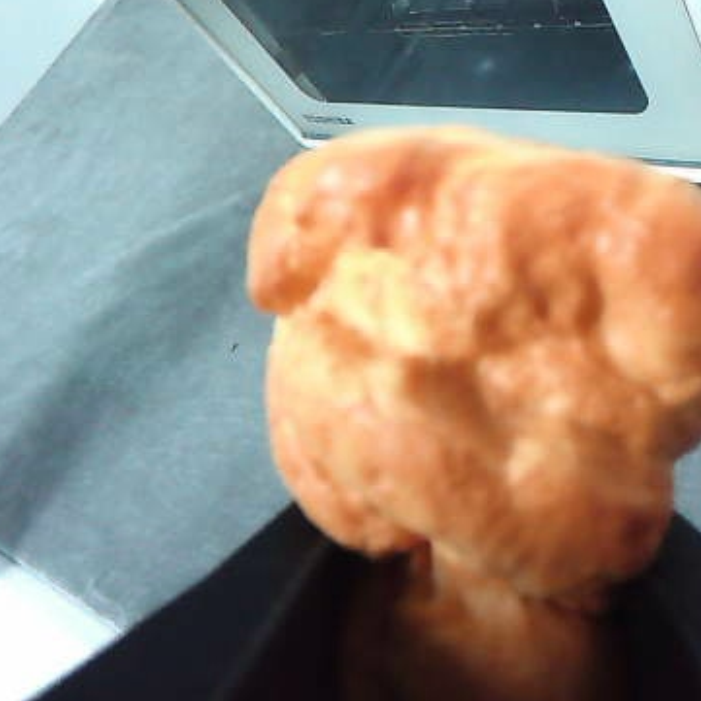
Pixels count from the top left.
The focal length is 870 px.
Give a pixel on the bread, and its distance along the optical axis in m. (Use "skip" if it's out of view.) <496, 354>, 0.078m
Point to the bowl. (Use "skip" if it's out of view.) skip
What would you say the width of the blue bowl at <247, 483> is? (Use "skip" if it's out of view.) skip
